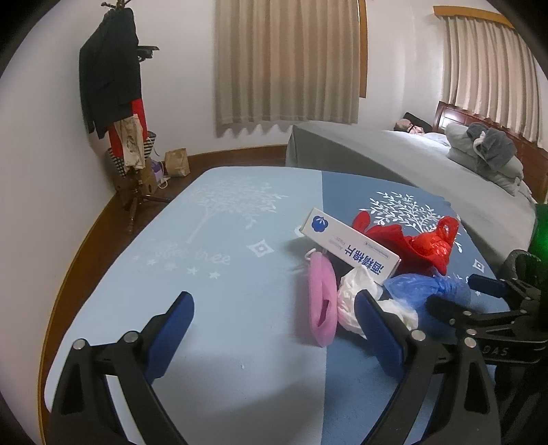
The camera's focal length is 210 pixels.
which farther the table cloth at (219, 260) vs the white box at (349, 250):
the table cloth
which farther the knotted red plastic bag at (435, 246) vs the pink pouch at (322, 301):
the knotted red plastic bag
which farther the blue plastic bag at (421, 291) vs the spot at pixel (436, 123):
the spot at pixel (436, 123)
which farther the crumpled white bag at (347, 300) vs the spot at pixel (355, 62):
the spot at pixel (355, 62)
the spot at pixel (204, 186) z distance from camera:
40.0 cm
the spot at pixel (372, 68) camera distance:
173.8 cm
